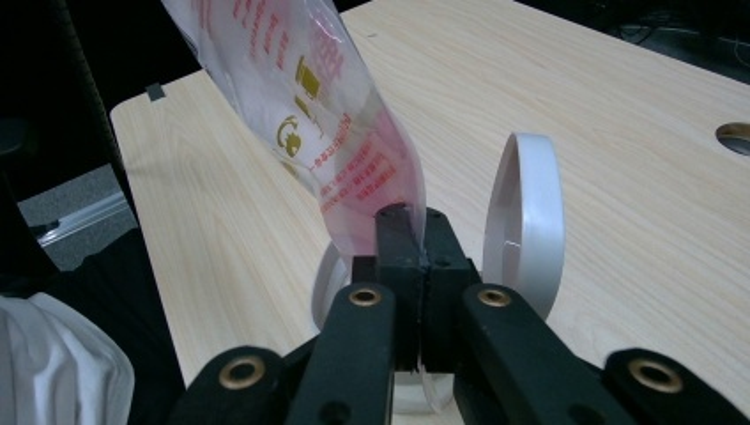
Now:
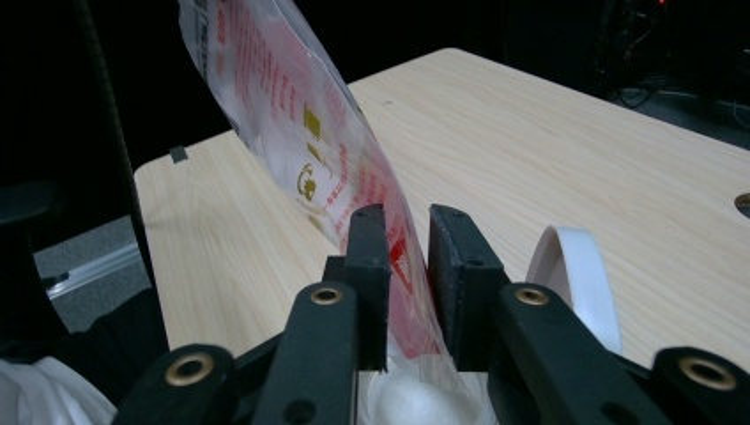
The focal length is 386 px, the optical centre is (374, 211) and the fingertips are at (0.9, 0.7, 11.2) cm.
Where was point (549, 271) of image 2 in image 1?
[512, 187]
